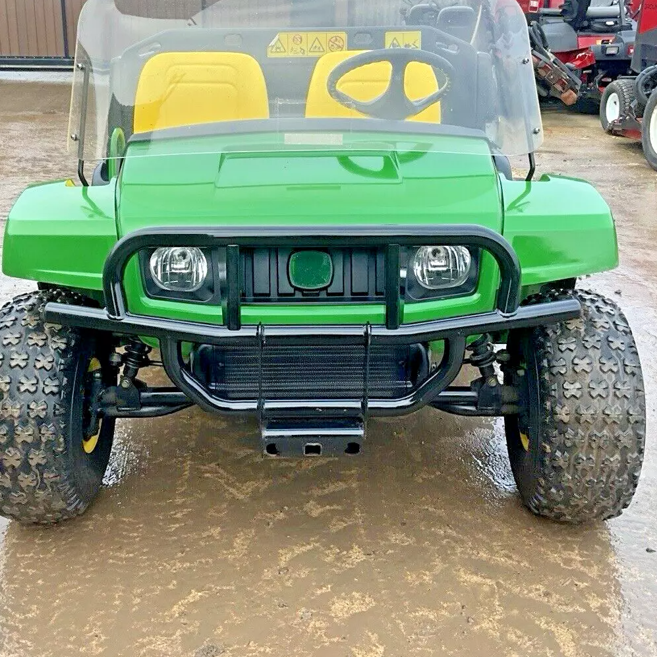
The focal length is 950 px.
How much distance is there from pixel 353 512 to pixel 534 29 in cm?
908

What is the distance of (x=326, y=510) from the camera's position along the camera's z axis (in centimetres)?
309

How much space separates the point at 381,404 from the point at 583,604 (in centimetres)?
78

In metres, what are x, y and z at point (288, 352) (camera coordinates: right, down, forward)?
(-0.11, 0.07, 2.66)

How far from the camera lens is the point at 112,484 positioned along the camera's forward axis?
321 centimetres

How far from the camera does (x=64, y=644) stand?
8.07ft

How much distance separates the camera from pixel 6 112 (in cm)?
1135

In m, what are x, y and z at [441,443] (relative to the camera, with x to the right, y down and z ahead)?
(0.41, 0.42, 3.54)

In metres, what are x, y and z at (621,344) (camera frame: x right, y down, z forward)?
(0.85, 0.05, 2.81)

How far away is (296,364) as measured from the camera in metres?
2.66

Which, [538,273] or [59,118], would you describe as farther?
[59,118]

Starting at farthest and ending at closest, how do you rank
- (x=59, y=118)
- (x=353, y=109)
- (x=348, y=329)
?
(x=59, y=118) > (x=353, y=109) > (x=348, y=329)

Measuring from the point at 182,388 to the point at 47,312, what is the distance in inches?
16.6

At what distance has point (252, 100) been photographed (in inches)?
126

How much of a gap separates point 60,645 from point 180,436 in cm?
118

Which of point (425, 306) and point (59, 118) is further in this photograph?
point (59, 118)

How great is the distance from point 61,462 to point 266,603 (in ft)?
2.32

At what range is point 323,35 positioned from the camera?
3.28 metres

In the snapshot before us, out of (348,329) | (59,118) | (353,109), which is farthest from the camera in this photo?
(59,118)

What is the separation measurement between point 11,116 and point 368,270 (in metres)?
9.58

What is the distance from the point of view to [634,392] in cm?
275

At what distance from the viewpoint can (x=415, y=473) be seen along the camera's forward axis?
332 centimetres
